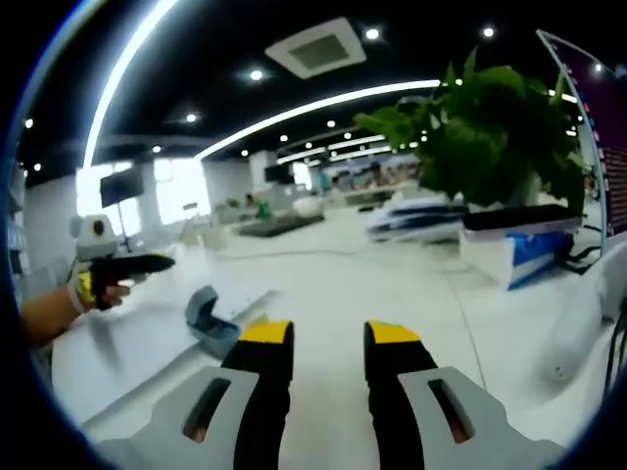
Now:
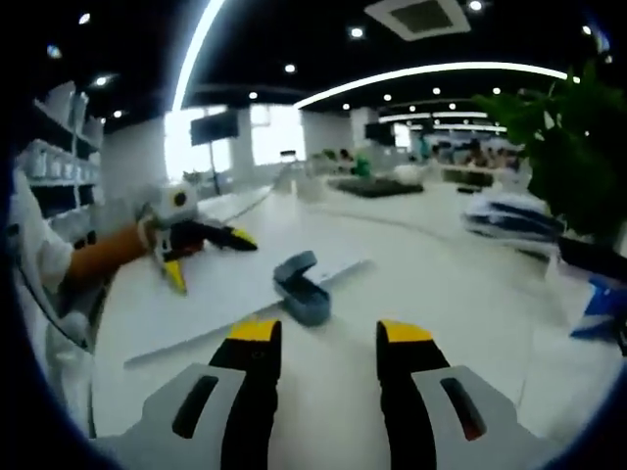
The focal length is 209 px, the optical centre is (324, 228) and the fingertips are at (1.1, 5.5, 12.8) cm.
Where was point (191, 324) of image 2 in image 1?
[129, 374]
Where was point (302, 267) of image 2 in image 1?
[205, 303]
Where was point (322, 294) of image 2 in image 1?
[233, 328]
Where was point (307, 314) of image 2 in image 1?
[220, 349]
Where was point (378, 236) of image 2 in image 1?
[283, 267]
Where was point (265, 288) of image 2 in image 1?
[182, 335]
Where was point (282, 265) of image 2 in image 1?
[188, 306]
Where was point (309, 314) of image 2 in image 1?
[222, 348]
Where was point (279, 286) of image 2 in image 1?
[194, 329]
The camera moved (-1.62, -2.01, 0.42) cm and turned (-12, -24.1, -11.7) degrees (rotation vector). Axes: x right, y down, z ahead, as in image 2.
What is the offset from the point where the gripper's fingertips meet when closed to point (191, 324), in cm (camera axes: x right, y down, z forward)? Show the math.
Same point in image 1: (129, 374)
Lens distortion: too large to triangulate
Depth: about 15.3 cm
Right of the camera: about -12.7 cm
Down from the camera: about 9.1 cm
Offset = (right, down, depth) - fingertips = (-12.7, 9.1, 15.3) - (1.1, 5.5, 12.8) = (-13.8, 3.6, 2.5) cm
Between the fingers? no
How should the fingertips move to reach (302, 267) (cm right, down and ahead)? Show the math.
Same point in image 1: (205, 303)
Lens distortion: too large to triangulate
Depth: about 15.5 cm
Right of the camera = (x - centre x) * depth / focal length = (302 - 324) * 15.5 / 209 = -1.6 cm
Down from the camera = (y - centre y) * depth / focal length = (267 - 228) * 15.5 / 209 = 2.9 cm
Offset = (right, down, depth) - fingertips = (-1.6, 2.9, 15.5) - (1.1, 5.5, 12.8) = (-2.7, -2.6, 2.7) cm
Between the fingers? no
